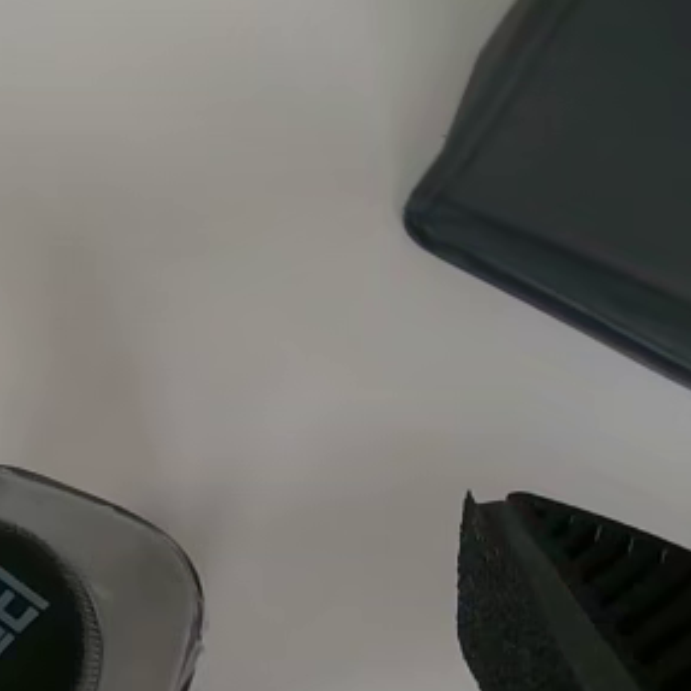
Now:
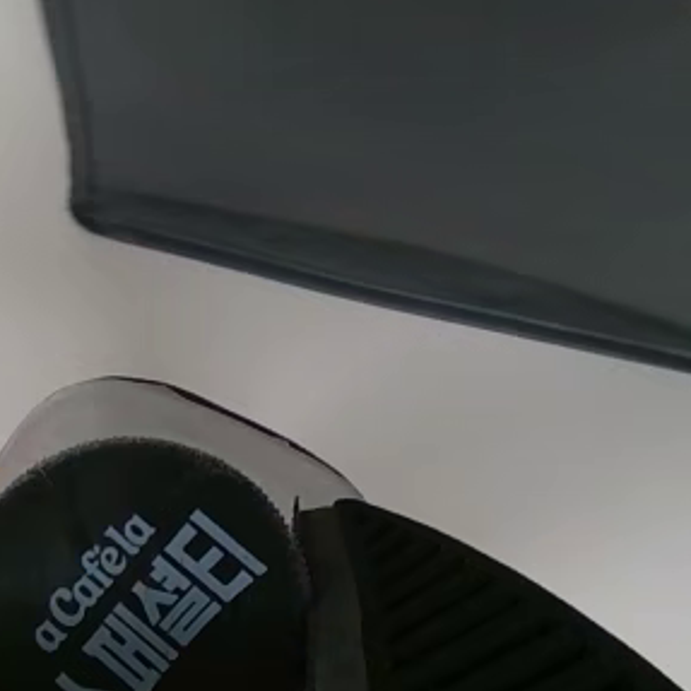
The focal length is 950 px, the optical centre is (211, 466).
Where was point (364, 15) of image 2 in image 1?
out of view
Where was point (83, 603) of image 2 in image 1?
moved
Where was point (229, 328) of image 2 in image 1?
[541, 385]
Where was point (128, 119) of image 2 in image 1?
[546, 141]
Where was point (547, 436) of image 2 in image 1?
out of view
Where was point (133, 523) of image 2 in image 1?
moved
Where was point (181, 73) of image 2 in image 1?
[664, 111]
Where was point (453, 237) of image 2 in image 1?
out of view
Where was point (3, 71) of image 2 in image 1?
[349, 42]
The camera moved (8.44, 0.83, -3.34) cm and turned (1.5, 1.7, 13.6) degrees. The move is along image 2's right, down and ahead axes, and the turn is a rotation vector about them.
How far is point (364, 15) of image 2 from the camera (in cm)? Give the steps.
Same point in image 1: out of view, so can't triangulate
Estimated depth ≈ 20.9 cm
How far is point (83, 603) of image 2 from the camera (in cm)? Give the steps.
Same point in image 1: it moved, so can't triangulate
Estimated depth ≈ 9.5 cm
